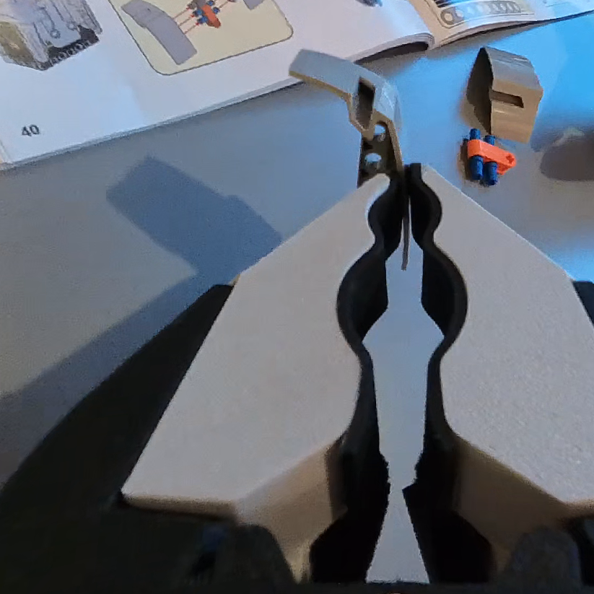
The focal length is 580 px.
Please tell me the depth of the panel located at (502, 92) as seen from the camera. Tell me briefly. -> Estimated at 24.3 centimeters.
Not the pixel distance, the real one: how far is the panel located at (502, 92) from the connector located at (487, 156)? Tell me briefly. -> Roughly 3.8 centimeters.
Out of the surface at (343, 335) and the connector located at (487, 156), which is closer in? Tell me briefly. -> Looks like the surface at (343, 335).
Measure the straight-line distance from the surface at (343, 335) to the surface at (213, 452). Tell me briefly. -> Approximately 2.4 centimeters.
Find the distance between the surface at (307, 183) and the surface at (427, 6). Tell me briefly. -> ~12.1 centimeters
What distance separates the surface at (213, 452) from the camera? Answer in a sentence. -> Its depth is about 7.6 centimeters.
